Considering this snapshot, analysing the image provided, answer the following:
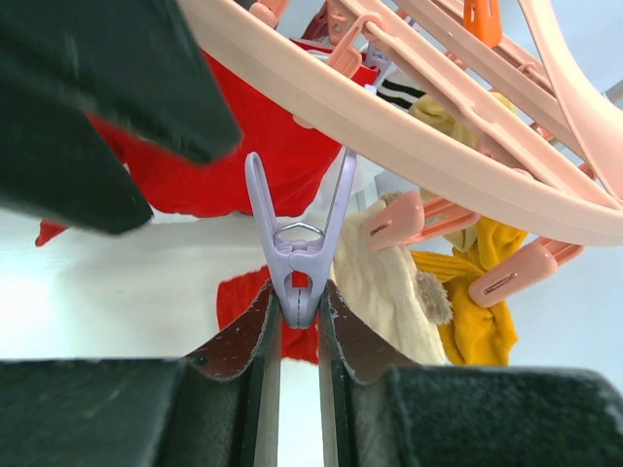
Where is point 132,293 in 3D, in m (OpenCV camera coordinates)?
(-0.192, 0.061, 0.407)

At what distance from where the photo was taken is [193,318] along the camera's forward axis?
0.427 metres

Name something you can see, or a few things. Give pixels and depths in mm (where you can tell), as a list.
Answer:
- red sock (243, 156)
- cream sock (389, 282): 189 mm
- yellow sock (482, 316): 197 mm
- hanger ring (419, 146)
- lilac clip peg (300, 258): 118 mm

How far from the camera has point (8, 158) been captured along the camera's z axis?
77 millimetres

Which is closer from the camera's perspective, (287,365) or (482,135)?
(482,135)

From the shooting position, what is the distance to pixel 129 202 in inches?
3.86

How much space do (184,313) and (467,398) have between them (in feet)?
1.405

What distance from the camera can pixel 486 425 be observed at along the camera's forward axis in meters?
0.031

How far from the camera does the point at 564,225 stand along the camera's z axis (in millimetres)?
123

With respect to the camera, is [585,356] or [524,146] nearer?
[524,146]

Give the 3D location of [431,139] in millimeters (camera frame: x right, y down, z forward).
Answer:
(33, -27, 104)

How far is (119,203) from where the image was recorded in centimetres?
9.6

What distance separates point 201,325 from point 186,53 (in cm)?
39.4

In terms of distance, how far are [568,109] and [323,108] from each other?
0.472 feet

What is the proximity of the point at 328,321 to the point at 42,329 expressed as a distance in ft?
1.202

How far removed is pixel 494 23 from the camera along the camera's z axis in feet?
0.813

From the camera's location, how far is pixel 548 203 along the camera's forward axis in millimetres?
117

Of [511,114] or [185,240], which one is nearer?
[511,114]
